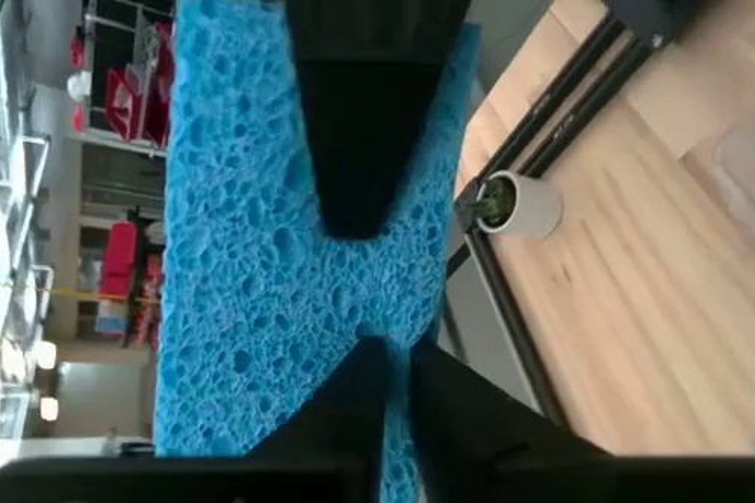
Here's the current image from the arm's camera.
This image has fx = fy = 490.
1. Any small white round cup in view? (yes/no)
Yes
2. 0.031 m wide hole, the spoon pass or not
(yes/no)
No spoon in view
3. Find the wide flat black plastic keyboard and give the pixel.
Not found
